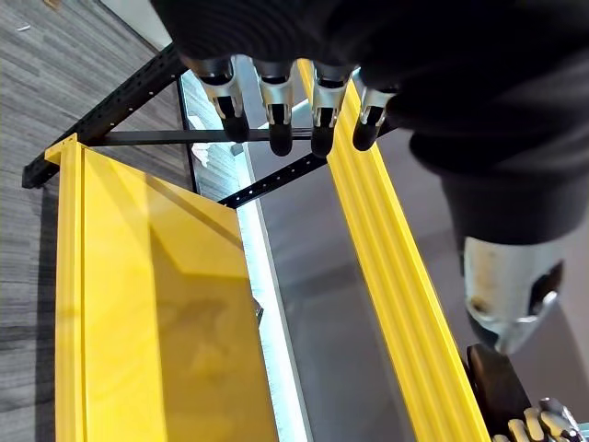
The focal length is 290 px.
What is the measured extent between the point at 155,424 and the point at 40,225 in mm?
463

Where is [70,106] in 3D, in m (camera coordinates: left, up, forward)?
(0.616, 0.351, 0.767)

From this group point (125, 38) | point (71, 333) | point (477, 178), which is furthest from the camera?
point (125, 38)

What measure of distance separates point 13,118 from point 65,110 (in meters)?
0.142

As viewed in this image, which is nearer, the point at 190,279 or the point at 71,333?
the point at 71,333

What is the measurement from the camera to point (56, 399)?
38.3 centimetres

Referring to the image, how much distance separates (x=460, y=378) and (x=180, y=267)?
52.3 centimetres

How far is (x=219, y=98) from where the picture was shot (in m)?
0.123

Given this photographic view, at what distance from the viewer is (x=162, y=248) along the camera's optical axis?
575 mm

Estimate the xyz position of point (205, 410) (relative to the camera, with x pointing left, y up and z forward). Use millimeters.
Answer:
(171, -309, 518)

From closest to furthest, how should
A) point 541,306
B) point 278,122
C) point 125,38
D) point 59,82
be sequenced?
1. point 541,306
2. point 278,122
3. point 59,82
4. point 125,38

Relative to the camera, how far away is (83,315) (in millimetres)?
413

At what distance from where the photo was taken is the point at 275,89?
0.138 m

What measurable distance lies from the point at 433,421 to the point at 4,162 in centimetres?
84.2

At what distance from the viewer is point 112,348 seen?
1.394 ft

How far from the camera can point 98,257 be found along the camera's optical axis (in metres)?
0.461

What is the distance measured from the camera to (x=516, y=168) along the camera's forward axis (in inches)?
2.68

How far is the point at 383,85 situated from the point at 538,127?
0.112 feet

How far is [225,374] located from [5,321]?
1.264 ft

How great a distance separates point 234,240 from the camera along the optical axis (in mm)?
804

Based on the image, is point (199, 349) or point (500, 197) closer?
point (500, 197)

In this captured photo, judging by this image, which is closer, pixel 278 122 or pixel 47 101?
pixel 278 122

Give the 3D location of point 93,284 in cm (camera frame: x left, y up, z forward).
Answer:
(31.6, -7.1, 44.0)
